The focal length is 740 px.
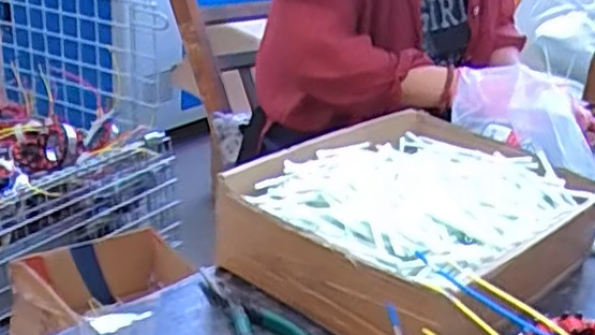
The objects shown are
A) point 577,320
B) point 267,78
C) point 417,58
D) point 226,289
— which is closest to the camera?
point 577,320

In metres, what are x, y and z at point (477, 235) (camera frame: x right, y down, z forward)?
(0.151, 0.057, 0.620)

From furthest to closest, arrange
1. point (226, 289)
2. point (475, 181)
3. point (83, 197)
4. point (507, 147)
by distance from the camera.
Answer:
1. point (83, 197)
2. point (507, 147)
3. point (475, 181)
4. point (226, 289)

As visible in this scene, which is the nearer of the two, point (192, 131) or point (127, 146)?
point (127, 146)

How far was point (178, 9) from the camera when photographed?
1249 millimetres

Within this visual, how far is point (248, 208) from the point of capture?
623mm

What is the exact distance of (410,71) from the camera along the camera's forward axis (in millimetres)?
953

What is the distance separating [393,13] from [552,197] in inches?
15.76

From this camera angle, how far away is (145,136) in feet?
4.679

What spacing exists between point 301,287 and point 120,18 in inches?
39.19

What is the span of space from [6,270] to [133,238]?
207 millimetres

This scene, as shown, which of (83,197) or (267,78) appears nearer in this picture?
(267,78)

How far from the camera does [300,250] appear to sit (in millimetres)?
591

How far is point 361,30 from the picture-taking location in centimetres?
102.6

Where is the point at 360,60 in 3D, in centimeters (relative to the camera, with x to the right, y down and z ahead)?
(8.5, -14.3, 100.6)

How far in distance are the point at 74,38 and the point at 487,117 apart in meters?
0.980

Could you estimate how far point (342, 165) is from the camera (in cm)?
70.0

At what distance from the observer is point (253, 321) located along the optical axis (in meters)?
0.603

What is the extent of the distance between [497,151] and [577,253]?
0.478 ft

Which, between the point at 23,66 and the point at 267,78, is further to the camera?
the point at 23,66

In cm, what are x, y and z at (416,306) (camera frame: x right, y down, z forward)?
(8.6, 10.0, 53.1)

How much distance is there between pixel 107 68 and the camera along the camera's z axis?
1.567 metres

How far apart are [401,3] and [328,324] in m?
0.566
